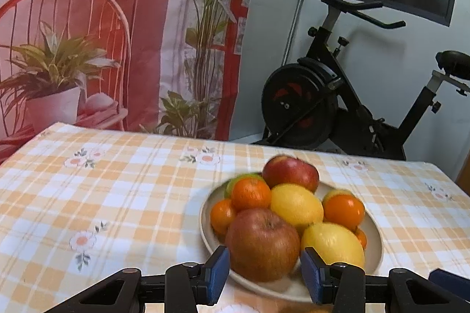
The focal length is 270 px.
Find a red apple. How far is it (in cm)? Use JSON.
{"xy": [291, 174], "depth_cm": 30.4}
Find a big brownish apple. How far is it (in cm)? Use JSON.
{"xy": [262, 244], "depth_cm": 21.2}
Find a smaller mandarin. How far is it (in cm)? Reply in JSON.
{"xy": [223, 214], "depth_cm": 26.1}
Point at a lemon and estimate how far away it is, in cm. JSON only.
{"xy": [332, 244], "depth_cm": 21.9}
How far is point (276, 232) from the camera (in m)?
0.218
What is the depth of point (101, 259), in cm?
22.3
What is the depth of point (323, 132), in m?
1.349
